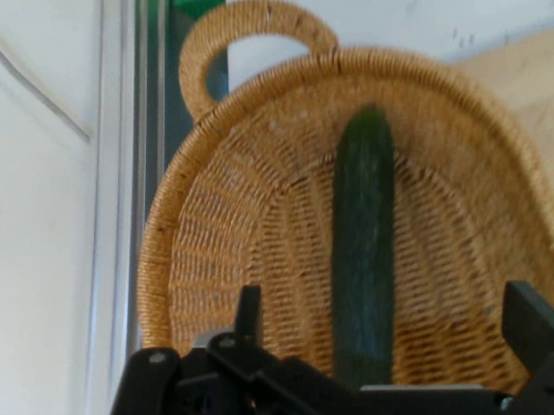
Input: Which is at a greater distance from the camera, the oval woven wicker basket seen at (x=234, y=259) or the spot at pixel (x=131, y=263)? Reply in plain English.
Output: The more distant is the spot at pixel (x=131, y=263).
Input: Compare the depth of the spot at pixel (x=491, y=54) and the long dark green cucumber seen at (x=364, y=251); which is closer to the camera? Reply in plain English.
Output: the long dark green cucumber seen at (x=364, y=251)
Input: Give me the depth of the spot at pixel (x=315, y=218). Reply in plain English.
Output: Approximately 38.7 cm.
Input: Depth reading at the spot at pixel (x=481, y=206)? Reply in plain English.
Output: That's 32.6 cm.
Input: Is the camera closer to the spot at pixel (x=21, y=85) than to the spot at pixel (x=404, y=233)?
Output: no
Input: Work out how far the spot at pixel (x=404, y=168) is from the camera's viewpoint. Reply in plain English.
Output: About 36.0 cm from the camera.
